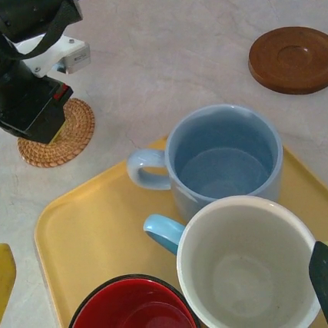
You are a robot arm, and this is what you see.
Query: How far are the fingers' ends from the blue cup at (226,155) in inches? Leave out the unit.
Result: 9.4
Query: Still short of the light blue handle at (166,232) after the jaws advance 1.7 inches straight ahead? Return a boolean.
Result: true
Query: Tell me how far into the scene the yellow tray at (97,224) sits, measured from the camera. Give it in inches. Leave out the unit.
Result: 12.4
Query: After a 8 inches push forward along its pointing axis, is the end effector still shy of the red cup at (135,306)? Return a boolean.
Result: false
